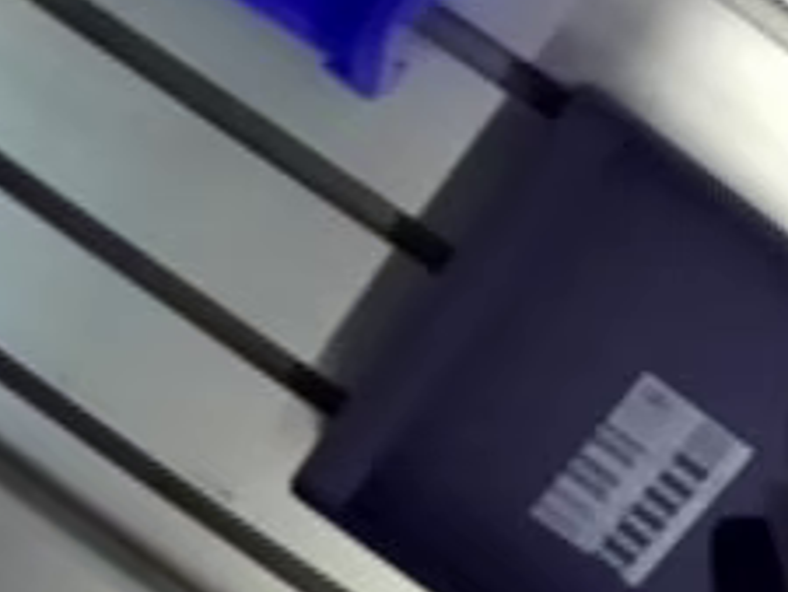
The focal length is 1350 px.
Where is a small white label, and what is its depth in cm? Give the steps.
Position in the image: (656, 464)
Opposite edges: (582, 550), (701, 412)
Apparent span = sqrt((701 - 582)^2 + (550 - 412)^2) = 182 px
Physical span ≈ 4.9 cm
Distance = focal length * physical span / apparent span = 1350 * 4.9 / 182 = 36.3 cm
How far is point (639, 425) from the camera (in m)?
0.35
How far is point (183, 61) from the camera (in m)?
0.33
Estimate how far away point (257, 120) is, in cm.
34.1
